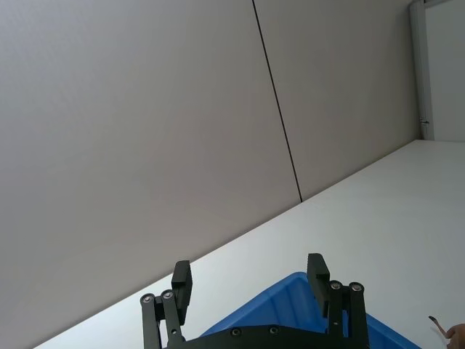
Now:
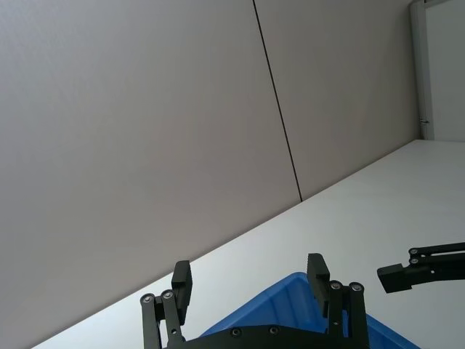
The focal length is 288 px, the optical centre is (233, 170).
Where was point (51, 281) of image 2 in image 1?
[51, 282]
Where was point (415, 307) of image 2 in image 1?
[416, 307]
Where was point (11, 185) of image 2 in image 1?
[12, 185]
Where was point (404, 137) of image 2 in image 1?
[404, 137]
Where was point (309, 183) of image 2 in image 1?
[310, 183]
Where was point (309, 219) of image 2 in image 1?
[310, 219]
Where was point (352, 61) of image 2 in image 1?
[351, 61]
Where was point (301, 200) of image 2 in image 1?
[301, 200]
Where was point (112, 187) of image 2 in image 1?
[113, 187]
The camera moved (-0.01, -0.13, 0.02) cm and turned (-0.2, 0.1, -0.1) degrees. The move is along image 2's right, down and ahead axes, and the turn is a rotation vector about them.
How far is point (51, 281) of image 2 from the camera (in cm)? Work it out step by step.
In image 1: (51, 282)
Lens distortion: small
Without the rotation = (51, 282) rotated by (0.2, -0.1, 0.1) degrees = (50, 281)
Disparity in x = 50 - 51 = -1 px, too small to triangulate
Depth: about 45.4 cm
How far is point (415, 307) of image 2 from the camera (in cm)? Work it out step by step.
In image 1: (416, 307)
Lens distortion: small
Without the rotation = (416, 307) rotated by (0.2, -0.1, 0.1) degrees = (415, 306)
Disparity in y = 306 - 307 = -1 px, too small to triangulate
Depth: about 33.4 cm
